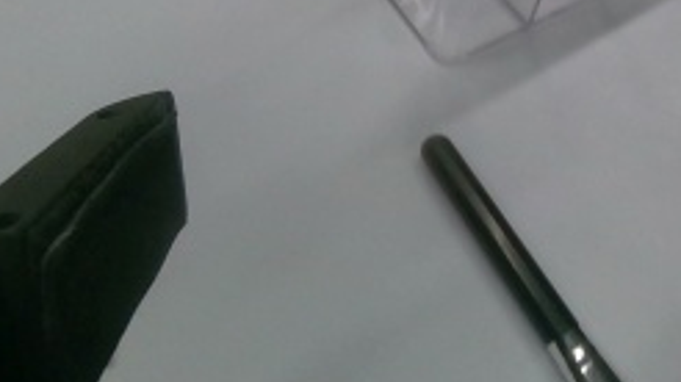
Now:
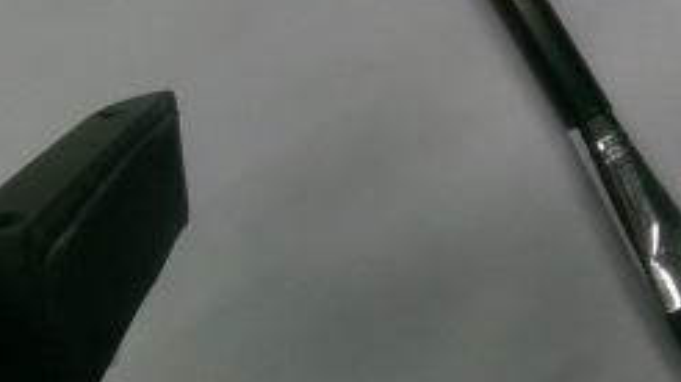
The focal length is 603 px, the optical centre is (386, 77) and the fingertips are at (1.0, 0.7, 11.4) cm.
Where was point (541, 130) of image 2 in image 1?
[526, 350]
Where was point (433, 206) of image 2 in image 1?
out of view
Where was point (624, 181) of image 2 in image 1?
out of view
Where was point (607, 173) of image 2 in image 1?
[584, 381]
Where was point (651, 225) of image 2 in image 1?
out of view
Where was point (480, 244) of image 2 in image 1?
out of view
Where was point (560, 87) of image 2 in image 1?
[536, 306]
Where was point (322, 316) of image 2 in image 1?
out of view
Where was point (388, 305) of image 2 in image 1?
out of view
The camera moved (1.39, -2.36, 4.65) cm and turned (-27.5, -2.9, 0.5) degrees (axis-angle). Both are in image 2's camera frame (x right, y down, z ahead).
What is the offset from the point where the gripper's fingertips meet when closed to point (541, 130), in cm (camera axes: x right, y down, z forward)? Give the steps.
Match in image 1: (526, 350)
Lens distortion: small
Without the rotation = (526, 350) rotated by (27.5, 2.9, -0.5) degrees = (546, 44)
Shift in y = 44 - 130 = -86 px
Pixels from centre = 44 - 77 = -33 px
Depth = (focal length * move down - pixels from centre * move ahead) / shift = (603 * (-2.36) - (-33) * 4.65) / (-86) = (-1423.08 - (-153.45)) / (-86) = -1269.63 / (-86) = 14.8 cm
Right of the camera = (x - centre x) * depth / focal length = (541 - 386) * 14.8 / 603 = 3.8 cm
Down from the camera = (y - centre y) * depth / focal length = (130 - 77) * 14.8 / 603 = 1.3 cm
From the fingertips = (right, down, depth) - fingertips = (3.8, 1.3, 14.8) - (1.0, 0.7, 11.4) = (2.8, 0.6, 3.4) cm
Between the fingers? no
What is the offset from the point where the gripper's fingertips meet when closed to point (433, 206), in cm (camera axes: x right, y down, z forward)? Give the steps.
Match in image 1: out of view, so can't triangulate
Depth by eye: about 14.5 cm
Right of the camera = (x - centre x) * depth / focal length = (433 - 386) * 14.5 / 603 = 1.1 cm
Down from the camera = (y - centre y) * depth / focal length = (206 - 77) * 14.5 / 603 = 3.1 cm
From the fingertips = (right, down, depth) - fingertips = (1.1, 3.1, 14.5) - (1.0, 0.7, 11.4) = (0.1, 2.4, 3.1) cm
Between the fingers? no
